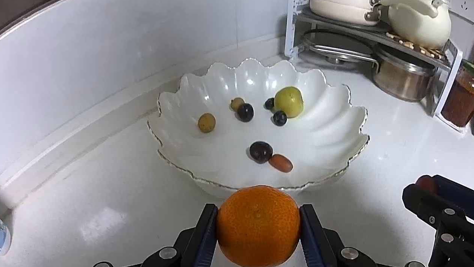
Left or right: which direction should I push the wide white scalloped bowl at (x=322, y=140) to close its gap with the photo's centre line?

left

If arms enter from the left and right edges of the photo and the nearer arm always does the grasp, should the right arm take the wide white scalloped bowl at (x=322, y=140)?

yes

